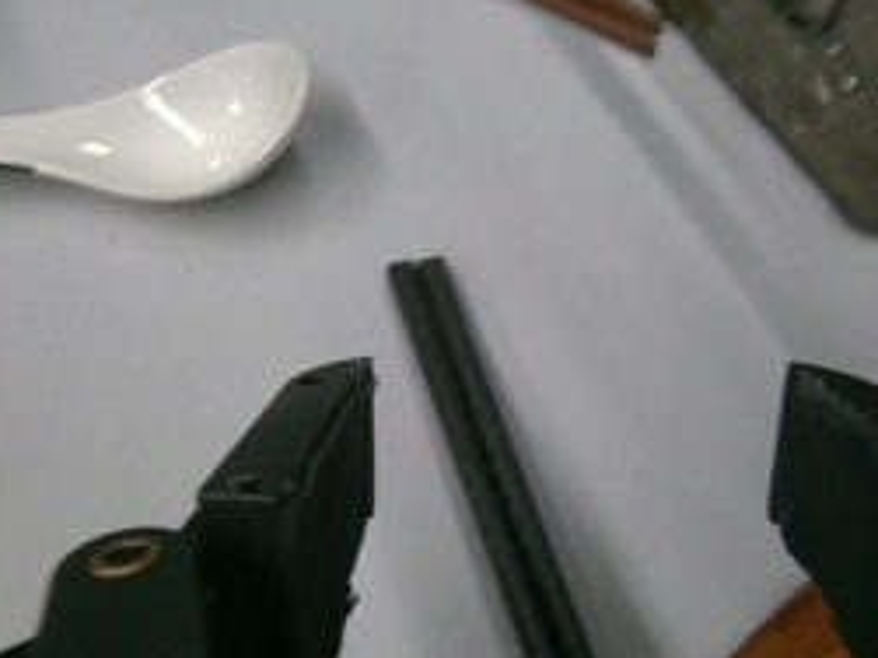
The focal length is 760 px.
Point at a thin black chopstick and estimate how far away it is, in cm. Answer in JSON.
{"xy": [501, 505], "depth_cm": 14.6}
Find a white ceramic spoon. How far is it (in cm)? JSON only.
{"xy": [169, 141], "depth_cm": 17.6}
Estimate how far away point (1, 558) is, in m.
0.15
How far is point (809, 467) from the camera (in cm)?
9.1
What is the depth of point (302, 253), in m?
0.18
